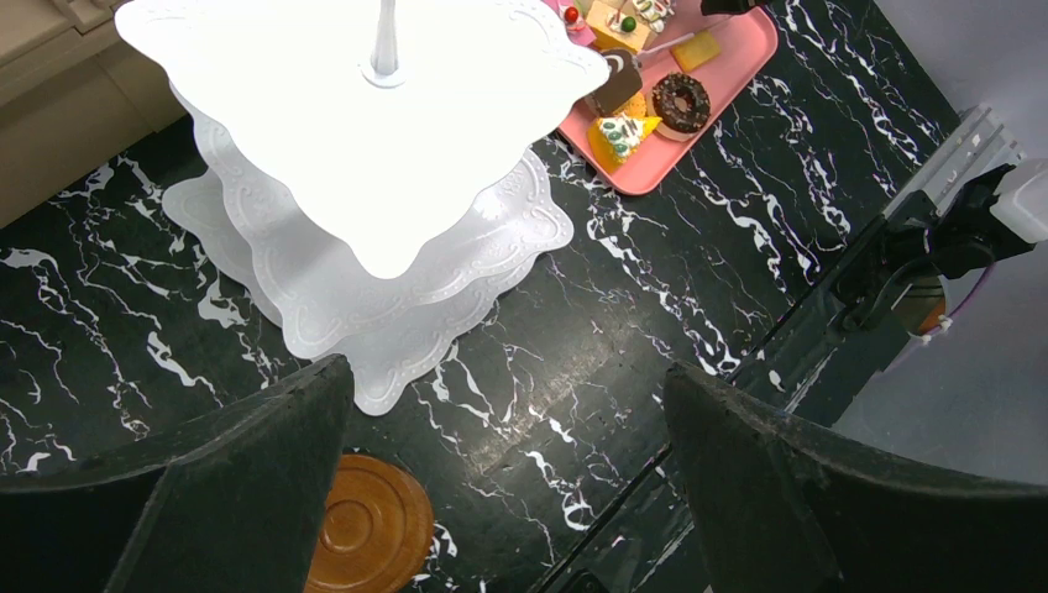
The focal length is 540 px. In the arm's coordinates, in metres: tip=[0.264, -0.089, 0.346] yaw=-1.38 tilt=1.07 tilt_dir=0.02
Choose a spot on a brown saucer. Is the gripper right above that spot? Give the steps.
Brown saucer: at (376, 531)
Where the gripper would land: (403, 383)
Offset right in the picture: about -0.018 m
Offset up in the picture: about -0.113 m
Picture right, in the arm's axes = (cos(yaw), sin(yaw)) = (cos(-1.38), sin(-1.38)) = (0.190, -0.982)
Picture up, in the arm's axes = (-sin(yaw), cos(yaw)) = (0.982, 0.190)
Move = offset right * picture right + offset up * picture up = -0.018 * (0.190, -0.982) + (-0.113) * (0.982, 0.190) = (-0.114, -0.004) m
Target = tip + move = (0.264, -0.089) + (-0.114, -0.004) = (0.150, -0.093) m
Length of the move = sqrt((-0.114)^2 + (-0.004)^2) = 0.114 m
Lined up (within 0.02 m)? 0.114 >= 0.02, so no
